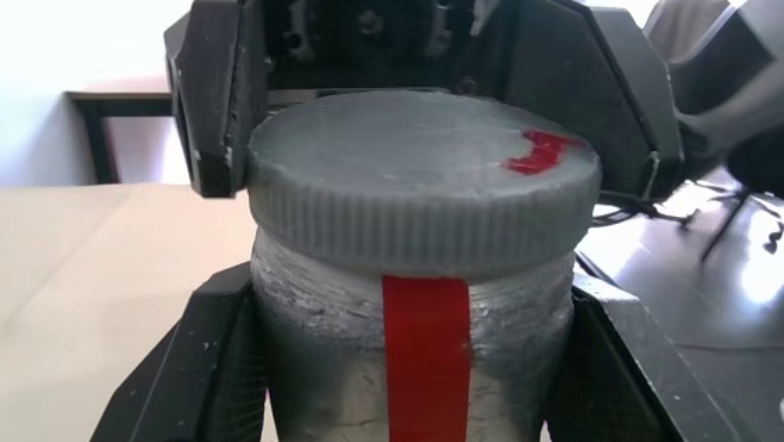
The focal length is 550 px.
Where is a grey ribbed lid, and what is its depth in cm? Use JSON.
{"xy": [400, 183], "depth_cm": 6.2}
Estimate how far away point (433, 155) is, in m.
0.070
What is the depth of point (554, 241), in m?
0.064
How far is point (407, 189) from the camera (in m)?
0.061
